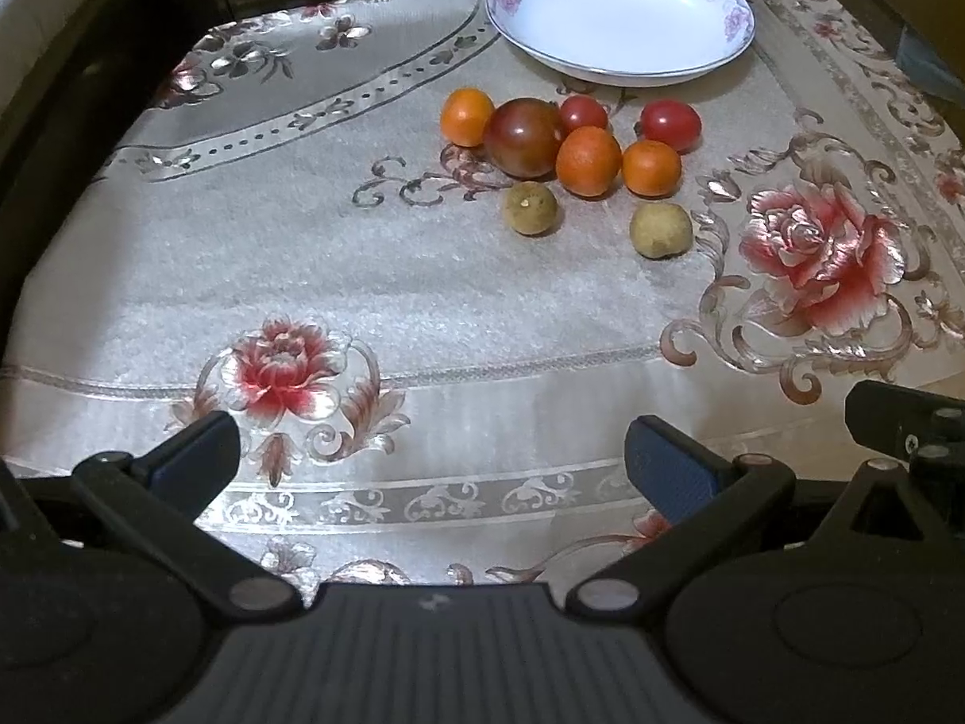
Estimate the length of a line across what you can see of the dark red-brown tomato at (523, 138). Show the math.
Physical size ≈ 3.7 cm
Opposite edges: (485, 130), (559, 146)
Size in the image = √((559 - 485)² + (146 - 130)²) = 76 px
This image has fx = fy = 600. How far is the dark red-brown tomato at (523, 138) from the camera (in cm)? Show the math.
Depth = focal length × physical size / size in the image = 600 × 3.7 / 76 = 29.2 cm
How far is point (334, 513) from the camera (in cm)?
21.0
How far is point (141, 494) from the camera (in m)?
0.08
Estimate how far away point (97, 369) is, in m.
0.25
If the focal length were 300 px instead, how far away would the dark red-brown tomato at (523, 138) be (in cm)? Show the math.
Depth = focal length × physical size / size in the image = 300 × 3.7 / 76 = 14.6 cm
